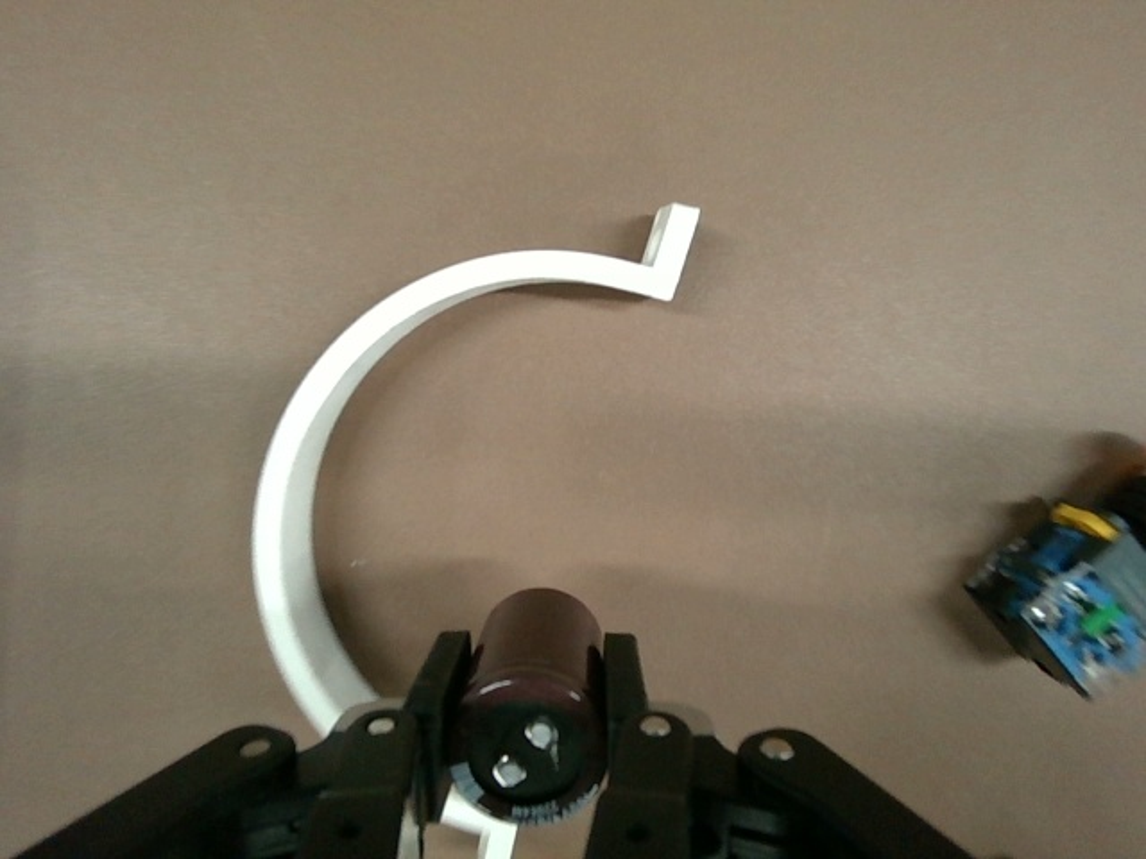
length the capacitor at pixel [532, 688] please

0.049 metres.

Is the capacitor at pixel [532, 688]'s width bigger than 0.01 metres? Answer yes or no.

Yes.

